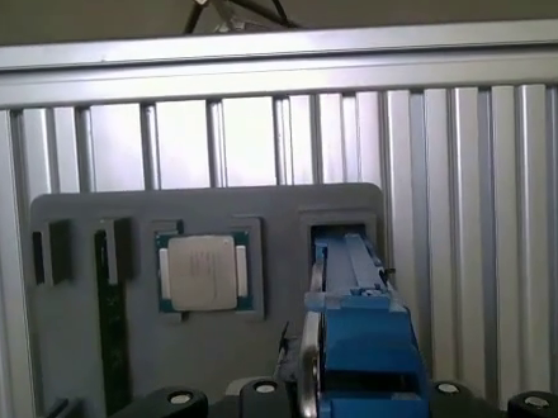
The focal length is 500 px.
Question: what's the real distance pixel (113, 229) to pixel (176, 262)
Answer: Approximately 3.8 centimeters.

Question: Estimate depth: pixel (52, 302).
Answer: Approximately 30.1 centimeters.

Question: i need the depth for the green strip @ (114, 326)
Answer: Approximately 28.5 centimeters.

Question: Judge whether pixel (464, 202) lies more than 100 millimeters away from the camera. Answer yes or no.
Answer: Yes.

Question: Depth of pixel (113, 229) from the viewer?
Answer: Approximately 27.3 centimeters.

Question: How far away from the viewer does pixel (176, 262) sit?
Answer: Approximately 28.0 centimeters.

